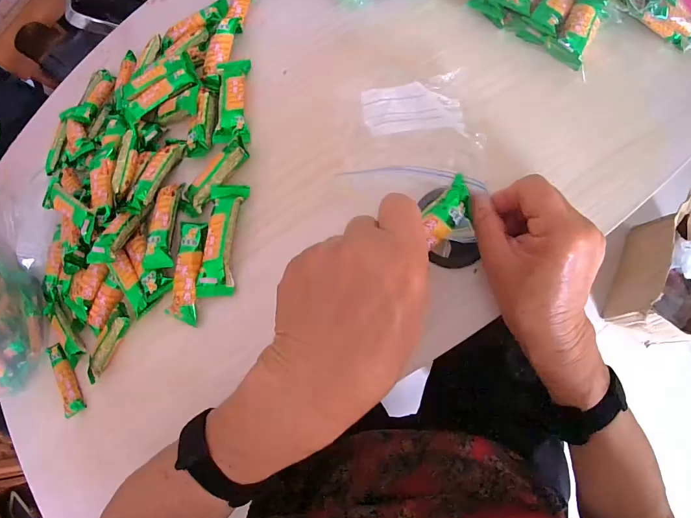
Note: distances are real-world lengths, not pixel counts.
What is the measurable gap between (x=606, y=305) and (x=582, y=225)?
829 mm

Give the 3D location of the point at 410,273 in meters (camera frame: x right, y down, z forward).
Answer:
(0.030, 0.007, 0.183)

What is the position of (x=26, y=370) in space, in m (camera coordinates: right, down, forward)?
(-0.363, 0.123, 0.332)

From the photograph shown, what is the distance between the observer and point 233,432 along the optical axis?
18.4 centimetres

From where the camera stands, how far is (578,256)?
7.90 inches

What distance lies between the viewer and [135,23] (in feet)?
1.443

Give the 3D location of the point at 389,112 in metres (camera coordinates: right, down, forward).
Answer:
(0.033, -0.108, 0.277)

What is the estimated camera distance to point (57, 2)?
63.5cm

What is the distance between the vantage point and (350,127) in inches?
12.01

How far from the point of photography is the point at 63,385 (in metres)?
0.318

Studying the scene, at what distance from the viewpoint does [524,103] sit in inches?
11.34

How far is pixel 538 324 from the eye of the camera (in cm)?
22.2

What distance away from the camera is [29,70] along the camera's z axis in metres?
0.830

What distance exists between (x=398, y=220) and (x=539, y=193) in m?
0.089

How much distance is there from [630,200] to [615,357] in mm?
771

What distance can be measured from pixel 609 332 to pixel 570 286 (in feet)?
2.685

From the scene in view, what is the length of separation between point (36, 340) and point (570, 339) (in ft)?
1.643
